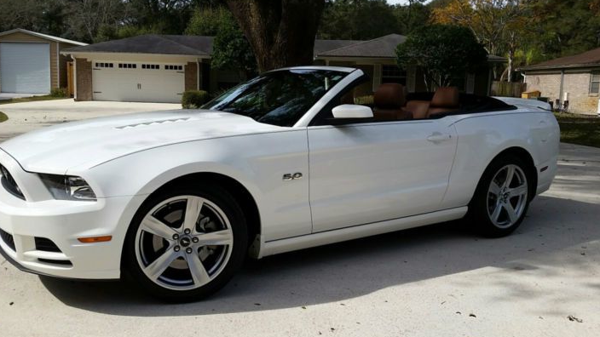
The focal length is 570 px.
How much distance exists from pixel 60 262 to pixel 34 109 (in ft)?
72.7

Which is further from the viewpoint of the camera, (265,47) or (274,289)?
(265,47)

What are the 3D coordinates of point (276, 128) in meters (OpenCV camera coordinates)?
(-0.17, -0.28, 4.03)

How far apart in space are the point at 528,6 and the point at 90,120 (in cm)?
3259

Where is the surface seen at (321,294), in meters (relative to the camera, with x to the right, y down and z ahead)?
(0.15, 0.88, 3.95)

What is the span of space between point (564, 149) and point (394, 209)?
981 cm

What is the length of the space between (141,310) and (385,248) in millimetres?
2321

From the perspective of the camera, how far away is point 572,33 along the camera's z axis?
49.1 m

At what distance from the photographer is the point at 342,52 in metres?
29.5

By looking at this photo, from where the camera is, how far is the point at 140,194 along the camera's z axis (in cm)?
337

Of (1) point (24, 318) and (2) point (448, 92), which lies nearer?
(1) point (24, 318)

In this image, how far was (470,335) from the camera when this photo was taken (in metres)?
3.39

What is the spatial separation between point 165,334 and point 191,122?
1.56 metres

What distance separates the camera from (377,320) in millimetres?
3559

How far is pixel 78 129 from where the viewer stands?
13.3 feet

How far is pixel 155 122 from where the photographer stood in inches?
164

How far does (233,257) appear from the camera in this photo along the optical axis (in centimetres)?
376

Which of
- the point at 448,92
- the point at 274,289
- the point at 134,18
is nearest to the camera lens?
the point at 274,289

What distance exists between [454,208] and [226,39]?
23.8m

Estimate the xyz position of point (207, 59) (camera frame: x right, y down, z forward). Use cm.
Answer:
(-526, -618, 3225)

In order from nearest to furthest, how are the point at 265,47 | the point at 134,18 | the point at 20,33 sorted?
1. the point at 265,47
2. the point at 20,33
3. the point at 134,18

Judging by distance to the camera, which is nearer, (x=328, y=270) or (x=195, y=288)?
(x=195, y=288)

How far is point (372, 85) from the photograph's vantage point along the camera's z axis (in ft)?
101
